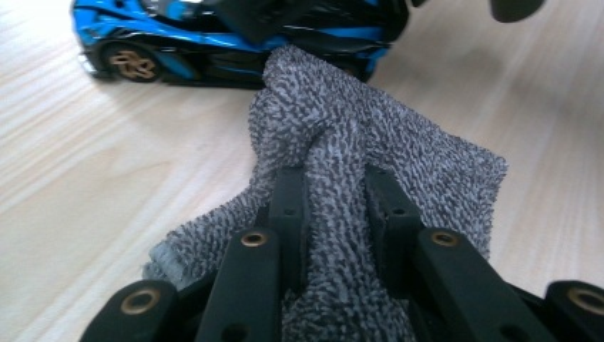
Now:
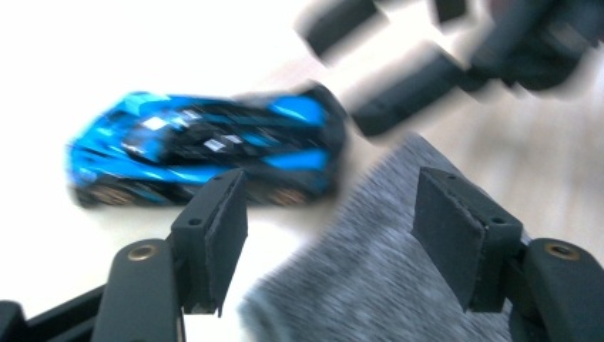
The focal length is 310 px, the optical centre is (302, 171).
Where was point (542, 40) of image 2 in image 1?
moved
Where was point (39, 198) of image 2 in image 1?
[39, 69]
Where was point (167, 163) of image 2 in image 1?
[199, 27]
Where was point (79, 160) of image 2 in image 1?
[87, 19]
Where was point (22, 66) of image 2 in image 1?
out of view
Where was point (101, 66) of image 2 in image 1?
out of view
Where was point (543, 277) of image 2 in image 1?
on the gripper
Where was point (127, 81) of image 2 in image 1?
out of view
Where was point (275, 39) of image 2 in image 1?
out of view
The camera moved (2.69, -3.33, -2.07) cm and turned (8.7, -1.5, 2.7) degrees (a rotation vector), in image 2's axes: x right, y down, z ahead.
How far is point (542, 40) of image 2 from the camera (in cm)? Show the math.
In image 1: it moved, so can't triangulate
Depth ≈ 9.9 cm
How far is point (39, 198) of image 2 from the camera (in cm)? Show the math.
In image 1: (39, 69)
Lens distortion: small
Without the rotation = (39, 69) rotated by (-8.7, 1.5, -2.7) degrees = (58, 132)
Shift in y = 132 − 198 = -66 px
Pixels from centre = 132 − 171 = -39 px
Depth = (focal length × move down − pixels from centre × move ahead) ÷ shift = (310 × (-3.33) − (-39) × (-2.07)) ÷ (-66) = (-1032.3 − 80.73) ÷ (-66) = -1113.03 ÷ (-66) = 16.9 cm
